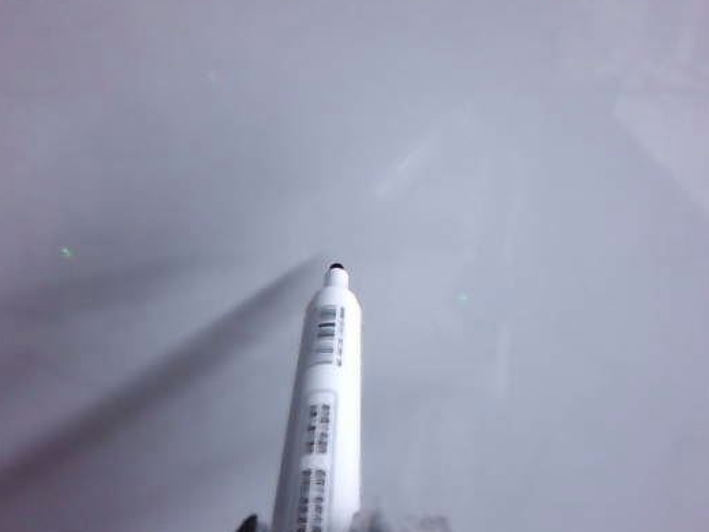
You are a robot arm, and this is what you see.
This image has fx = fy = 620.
Estimate the true distance between the marker pen at <317, 439> and the surface at <34, 188>. Answer in cm. Format: JSON
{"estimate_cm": 17.7}
